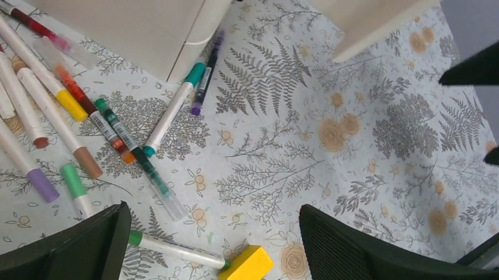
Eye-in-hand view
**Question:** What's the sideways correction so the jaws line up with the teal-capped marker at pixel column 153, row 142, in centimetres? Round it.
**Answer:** left: 6 centimetres

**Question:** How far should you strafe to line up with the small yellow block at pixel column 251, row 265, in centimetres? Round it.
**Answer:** right: 4 centimetres

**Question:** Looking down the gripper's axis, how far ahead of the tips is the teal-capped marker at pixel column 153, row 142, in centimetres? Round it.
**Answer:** around 13 centimetres

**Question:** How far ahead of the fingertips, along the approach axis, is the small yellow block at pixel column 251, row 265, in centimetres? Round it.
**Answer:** around 4 centimetres

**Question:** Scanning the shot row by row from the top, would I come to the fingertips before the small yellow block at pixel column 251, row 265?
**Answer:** yes

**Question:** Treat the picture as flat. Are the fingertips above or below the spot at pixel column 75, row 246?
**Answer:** above

